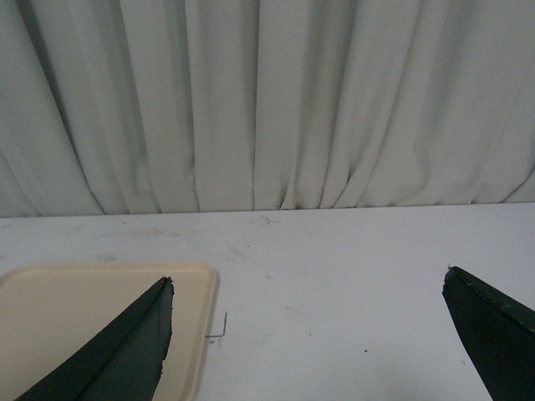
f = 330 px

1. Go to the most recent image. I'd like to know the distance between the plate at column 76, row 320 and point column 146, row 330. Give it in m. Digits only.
0.412
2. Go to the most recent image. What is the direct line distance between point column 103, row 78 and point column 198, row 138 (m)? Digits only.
0.154
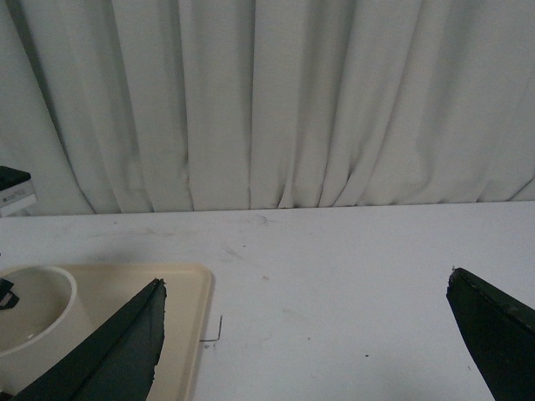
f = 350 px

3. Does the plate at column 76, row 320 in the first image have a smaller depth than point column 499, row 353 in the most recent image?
No.
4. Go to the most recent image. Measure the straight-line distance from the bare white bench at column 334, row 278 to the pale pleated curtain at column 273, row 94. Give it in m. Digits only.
0.273
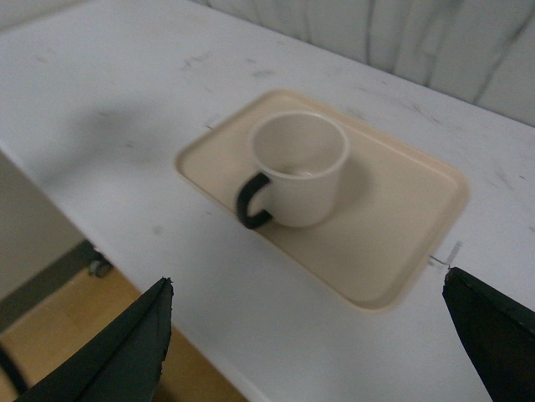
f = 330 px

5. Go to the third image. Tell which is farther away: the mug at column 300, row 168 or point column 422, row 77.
point column 422, row 77
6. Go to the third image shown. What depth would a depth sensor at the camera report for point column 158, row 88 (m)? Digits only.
0.544
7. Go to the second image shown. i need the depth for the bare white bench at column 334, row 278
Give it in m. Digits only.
0.486
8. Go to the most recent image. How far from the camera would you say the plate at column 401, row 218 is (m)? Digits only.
0.367
